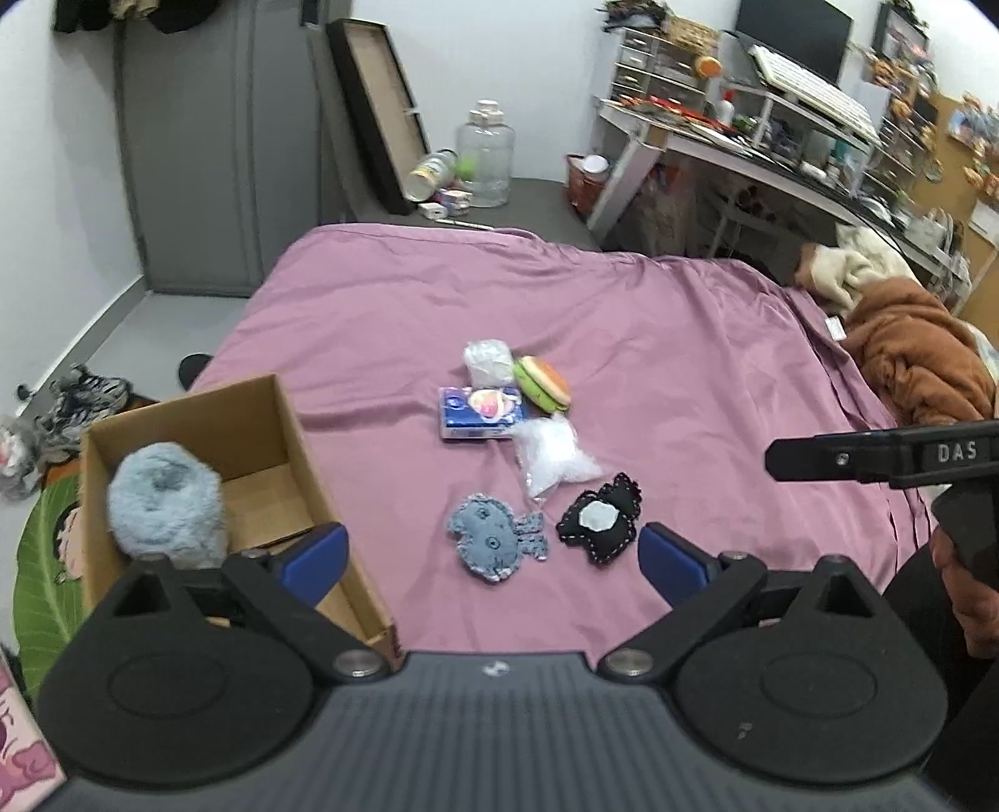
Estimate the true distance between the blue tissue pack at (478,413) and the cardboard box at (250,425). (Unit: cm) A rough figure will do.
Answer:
It comes to 19 cm.
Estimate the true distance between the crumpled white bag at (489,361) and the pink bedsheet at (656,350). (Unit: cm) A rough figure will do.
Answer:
It comes to 23 cm.
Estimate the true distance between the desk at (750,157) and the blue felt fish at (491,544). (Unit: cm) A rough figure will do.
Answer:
It comes to 74 cm.
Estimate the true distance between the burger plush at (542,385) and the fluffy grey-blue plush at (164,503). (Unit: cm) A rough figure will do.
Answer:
It comes to 32 cm.
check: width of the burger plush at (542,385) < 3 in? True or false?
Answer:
True
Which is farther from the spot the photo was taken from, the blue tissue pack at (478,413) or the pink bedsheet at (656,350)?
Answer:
I'd go with the pink bedsheet.
